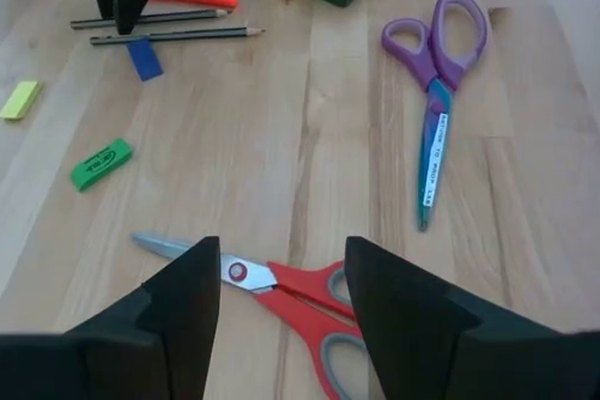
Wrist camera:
[request] For alignment with the blue eraser at 139,47, how should the TCP move across and up or down in its own frame?
[reply] Left 112mm, up 56mm.
[request] For alignment with the yellow eraser at 13,111, how should the TCP move across and up or down in its own frame?
[reply] Left 219mm, up 2mm.
[request] What's the remaining forward stroke to the blue eraser at 139,47?
[reply] 281mm.
[request] How far does the hand have to reach forward to get level with the green eraser at 115,155?
[reply] 187mm.
[request] How long is a straight line from the fingertips to the red-handled scissors at 277,282?
[reply] 116mm.
